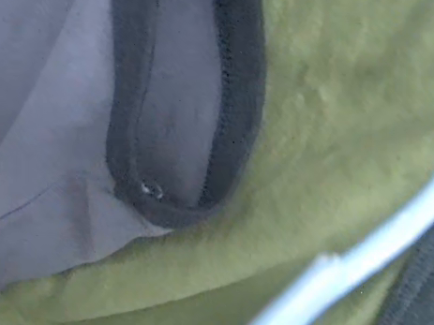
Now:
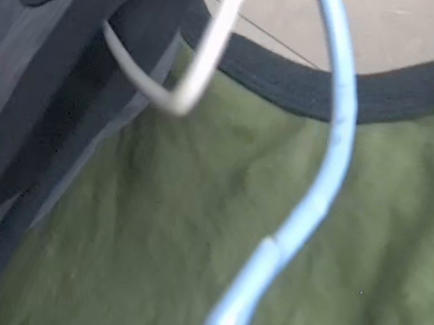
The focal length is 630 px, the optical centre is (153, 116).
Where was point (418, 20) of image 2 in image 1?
out of view
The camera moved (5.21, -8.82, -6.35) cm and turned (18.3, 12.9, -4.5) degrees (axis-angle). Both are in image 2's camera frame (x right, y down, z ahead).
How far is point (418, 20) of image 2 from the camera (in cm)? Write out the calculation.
Match in image 1: out of view, so can't triangulate
Depth by eye ≈ 58.8 cm
